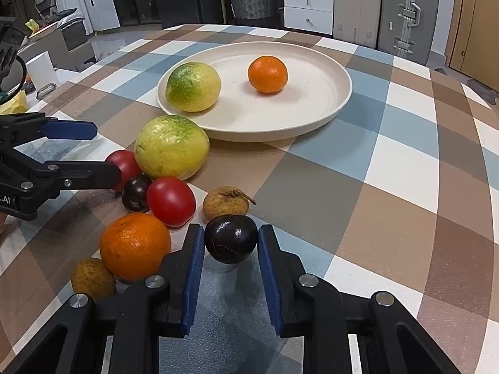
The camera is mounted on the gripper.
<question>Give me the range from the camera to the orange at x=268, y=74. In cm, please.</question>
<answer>Estimated at 23.1 cm.</answer>
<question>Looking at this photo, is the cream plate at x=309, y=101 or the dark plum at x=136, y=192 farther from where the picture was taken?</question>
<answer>The cream plate is further.</answer>
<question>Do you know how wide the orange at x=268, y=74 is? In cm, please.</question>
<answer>Around 4.0 cm across.</answer>
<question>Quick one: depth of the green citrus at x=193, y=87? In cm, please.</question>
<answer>Estimated at 21.0 cm.</answer>
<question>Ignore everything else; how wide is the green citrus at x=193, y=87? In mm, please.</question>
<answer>It measures about 51 mm.</answer>
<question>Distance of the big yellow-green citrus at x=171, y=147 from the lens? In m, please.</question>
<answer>I'd estimate 0.155 m.</answer>
